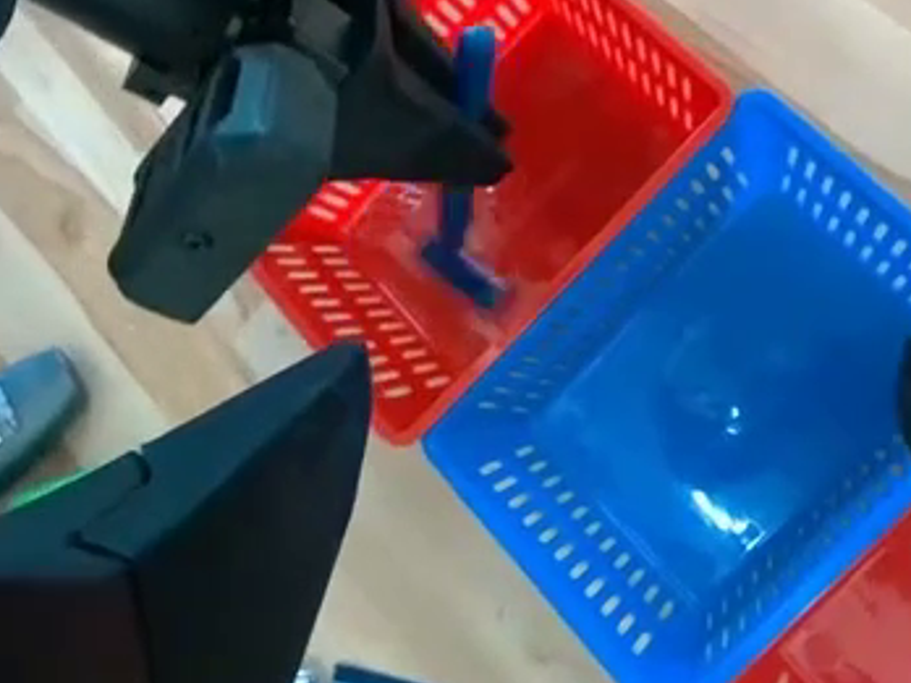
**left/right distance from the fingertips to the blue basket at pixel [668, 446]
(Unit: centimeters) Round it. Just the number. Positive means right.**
2

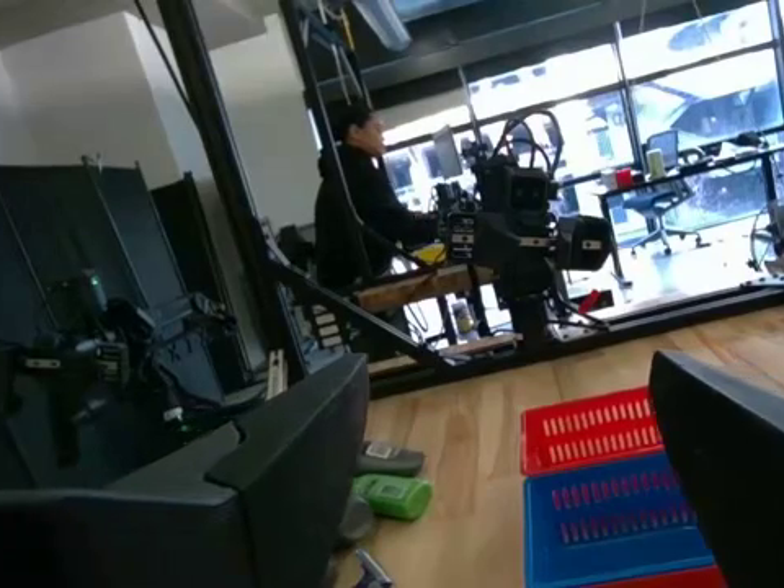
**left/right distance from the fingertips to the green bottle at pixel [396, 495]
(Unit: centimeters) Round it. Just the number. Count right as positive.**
-8

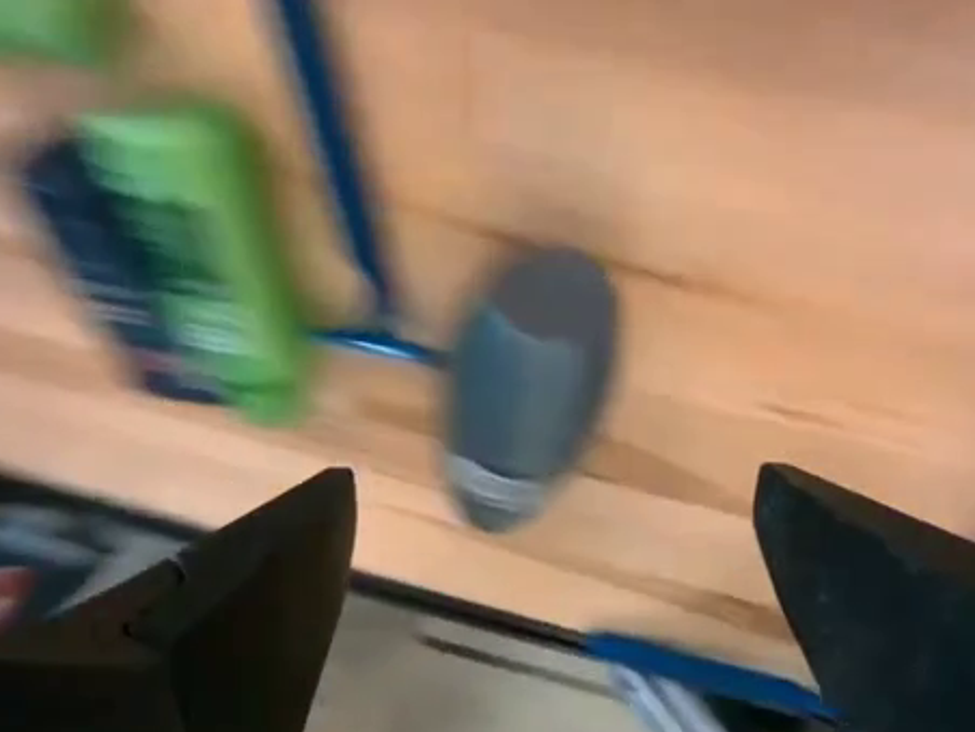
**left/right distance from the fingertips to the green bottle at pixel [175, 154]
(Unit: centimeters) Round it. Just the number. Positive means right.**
-9

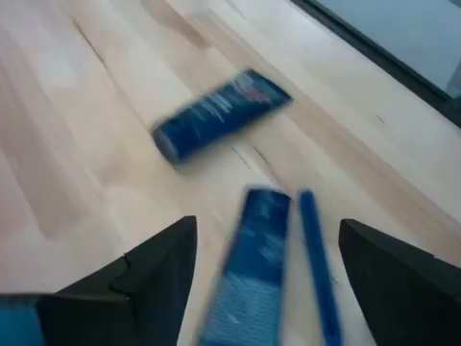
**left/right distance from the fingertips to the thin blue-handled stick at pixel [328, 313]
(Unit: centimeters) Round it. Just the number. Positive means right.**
4

